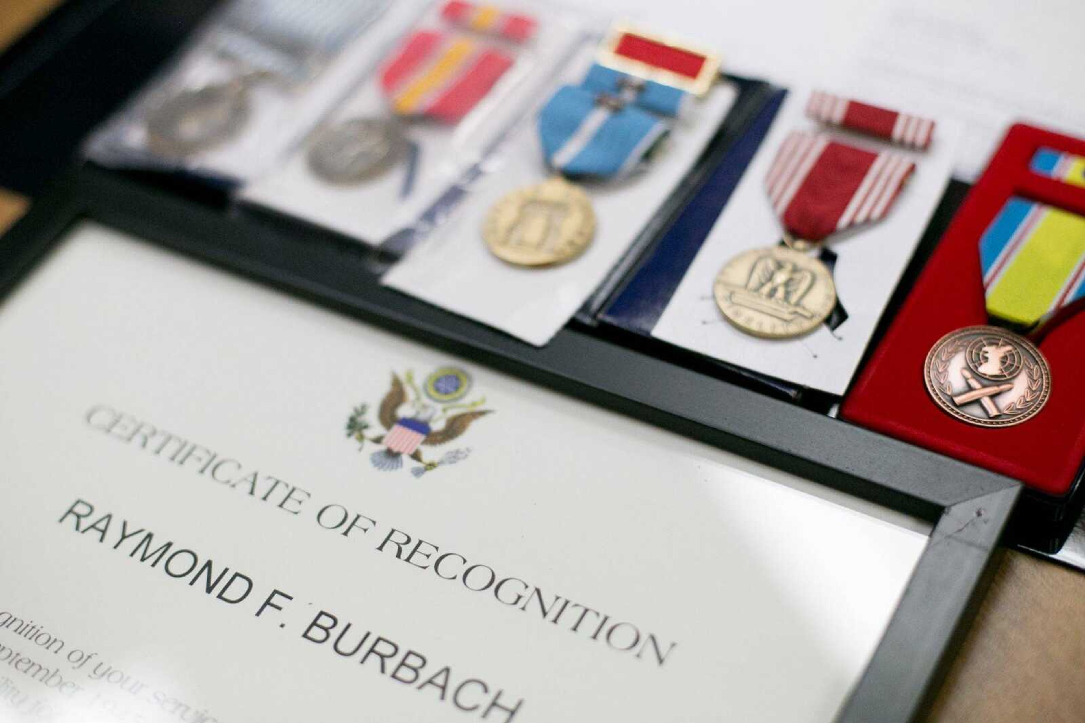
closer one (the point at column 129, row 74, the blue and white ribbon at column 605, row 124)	blue and white ribbon at column 605, row 124
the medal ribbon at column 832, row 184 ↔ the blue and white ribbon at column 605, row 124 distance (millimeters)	67
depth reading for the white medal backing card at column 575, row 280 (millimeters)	404
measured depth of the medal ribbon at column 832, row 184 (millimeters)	405
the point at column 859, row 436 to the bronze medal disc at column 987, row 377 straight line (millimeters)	35
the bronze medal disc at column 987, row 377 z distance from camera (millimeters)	370
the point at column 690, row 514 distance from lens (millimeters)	365
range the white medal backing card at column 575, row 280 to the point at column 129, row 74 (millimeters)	184
